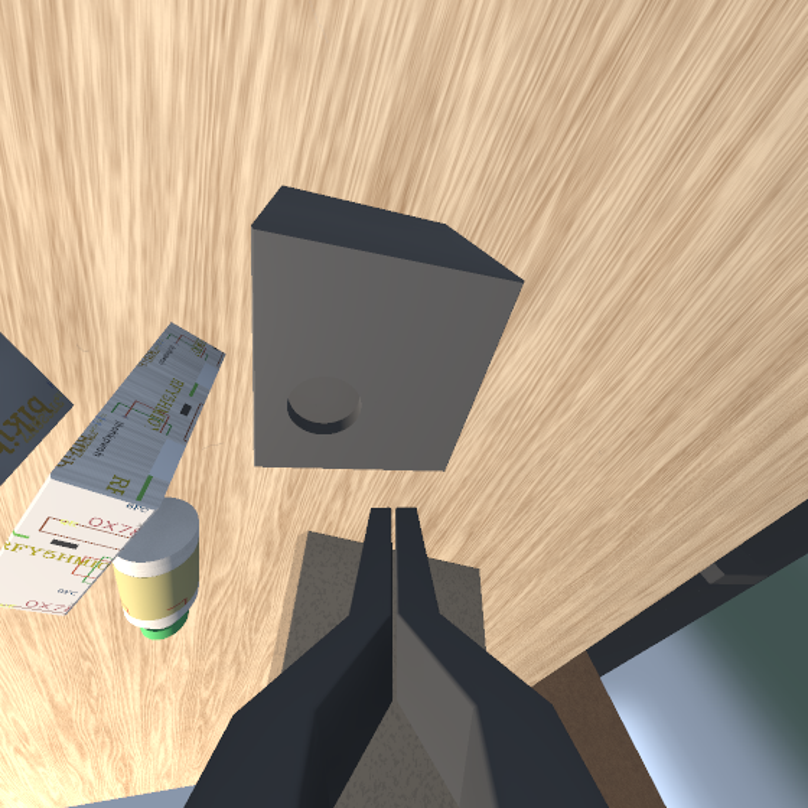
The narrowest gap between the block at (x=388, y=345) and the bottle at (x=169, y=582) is 11.9 cm.
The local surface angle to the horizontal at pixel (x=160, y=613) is 16°.
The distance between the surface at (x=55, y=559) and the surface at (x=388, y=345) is 11.7 cm.
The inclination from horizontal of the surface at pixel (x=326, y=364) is 0°.
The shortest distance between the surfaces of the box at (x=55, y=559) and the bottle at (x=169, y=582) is 4.9 cm.
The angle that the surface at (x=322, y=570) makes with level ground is 69°.
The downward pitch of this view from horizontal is 51°.
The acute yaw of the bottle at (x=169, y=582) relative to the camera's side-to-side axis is 72°.
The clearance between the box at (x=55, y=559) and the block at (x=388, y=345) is 2.3 cm.
